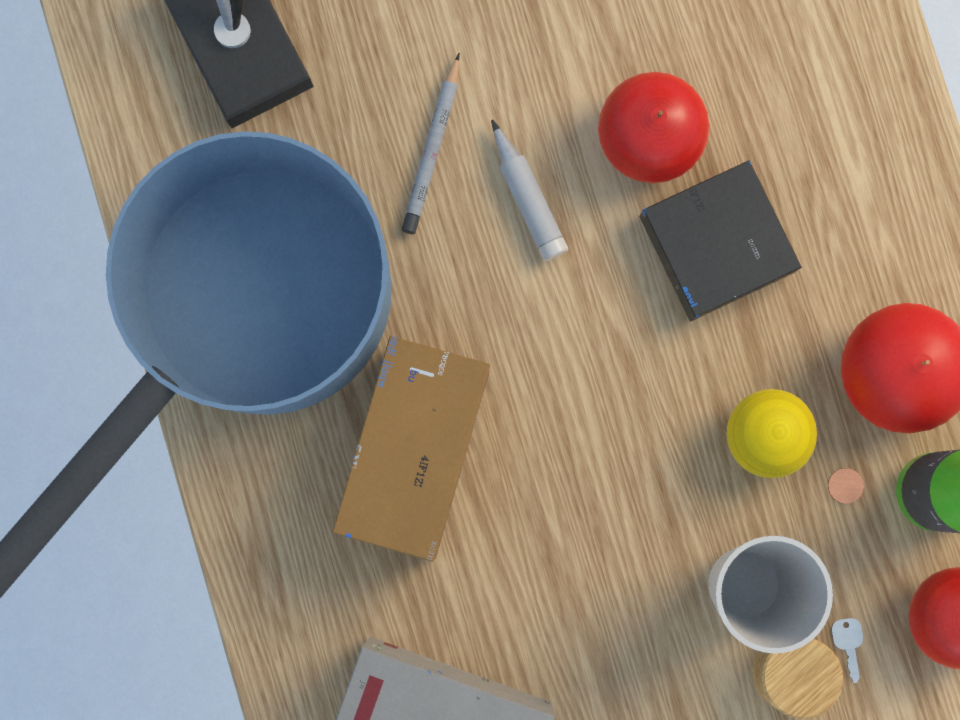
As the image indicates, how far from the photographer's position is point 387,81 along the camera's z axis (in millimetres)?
1105

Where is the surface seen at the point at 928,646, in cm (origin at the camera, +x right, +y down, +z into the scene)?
(27.9, 17.9, 103.3)

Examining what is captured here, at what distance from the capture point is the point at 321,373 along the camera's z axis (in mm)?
1085

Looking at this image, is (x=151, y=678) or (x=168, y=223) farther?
(x=151, y=678)

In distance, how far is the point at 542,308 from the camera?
3.584 ft

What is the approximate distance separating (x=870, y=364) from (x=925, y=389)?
0.036 m

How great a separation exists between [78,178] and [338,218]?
967mm

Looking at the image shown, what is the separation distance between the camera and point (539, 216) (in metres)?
1.079

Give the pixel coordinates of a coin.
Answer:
[845, 485]

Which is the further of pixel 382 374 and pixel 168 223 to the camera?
pixel 168 223

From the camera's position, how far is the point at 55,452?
1946mm

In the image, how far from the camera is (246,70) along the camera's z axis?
107.7cm

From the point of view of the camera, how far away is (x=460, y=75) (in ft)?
3.626

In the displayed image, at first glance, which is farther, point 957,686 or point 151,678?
point 151,678

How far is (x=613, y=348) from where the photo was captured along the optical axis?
3.577 feet

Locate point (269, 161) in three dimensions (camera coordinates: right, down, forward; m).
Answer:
(-0.136, -0.128, 1.070)

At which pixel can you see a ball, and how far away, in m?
[771,433], 1.029 m

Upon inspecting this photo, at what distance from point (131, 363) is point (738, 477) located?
1.049 meters

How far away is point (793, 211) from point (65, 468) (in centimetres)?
49.5
